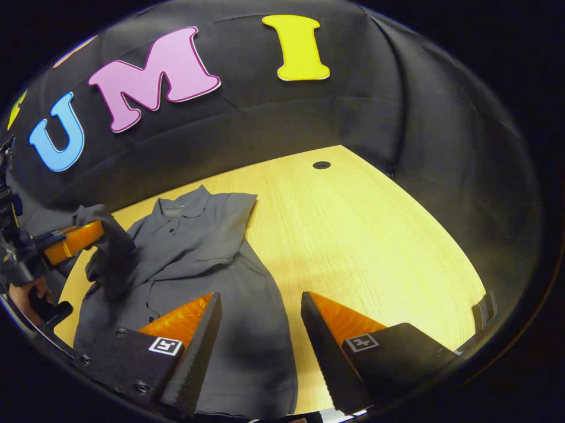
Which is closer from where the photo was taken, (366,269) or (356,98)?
(366,269)

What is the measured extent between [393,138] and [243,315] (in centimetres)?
75.9

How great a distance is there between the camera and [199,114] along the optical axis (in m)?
0.420

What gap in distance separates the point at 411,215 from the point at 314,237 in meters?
0.210

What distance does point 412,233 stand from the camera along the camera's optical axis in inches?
11.21

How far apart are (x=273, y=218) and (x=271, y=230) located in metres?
0.037

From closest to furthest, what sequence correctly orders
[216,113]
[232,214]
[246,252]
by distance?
[246,252] < [232,214] < [216,113]

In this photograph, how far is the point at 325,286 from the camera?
0.813 ft

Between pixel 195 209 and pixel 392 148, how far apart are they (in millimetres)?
729

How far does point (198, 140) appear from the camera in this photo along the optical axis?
48.5cm

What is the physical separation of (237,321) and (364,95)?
0.753 m

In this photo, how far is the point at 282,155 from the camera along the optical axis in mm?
624

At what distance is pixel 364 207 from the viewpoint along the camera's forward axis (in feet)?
1.197

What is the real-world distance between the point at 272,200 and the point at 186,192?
326 mm

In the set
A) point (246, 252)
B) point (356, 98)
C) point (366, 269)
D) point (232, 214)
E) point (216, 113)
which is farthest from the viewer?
point (356, 98)

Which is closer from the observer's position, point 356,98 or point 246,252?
point 246,252

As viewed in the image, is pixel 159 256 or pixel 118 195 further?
pixel 118 195

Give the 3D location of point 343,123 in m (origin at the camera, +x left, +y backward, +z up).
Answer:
(-0.221, -0.567, 0.345)

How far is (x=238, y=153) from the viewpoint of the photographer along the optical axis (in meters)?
0.573

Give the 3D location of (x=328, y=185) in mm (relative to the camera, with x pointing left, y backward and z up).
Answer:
(-114, -450, 72)

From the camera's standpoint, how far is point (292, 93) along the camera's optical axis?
0.444 meters

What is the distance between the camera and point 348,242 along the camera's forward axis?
303 mm

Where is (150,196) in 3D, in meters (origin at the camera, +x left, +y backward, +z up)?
(0.502, -0.598, 0.071)
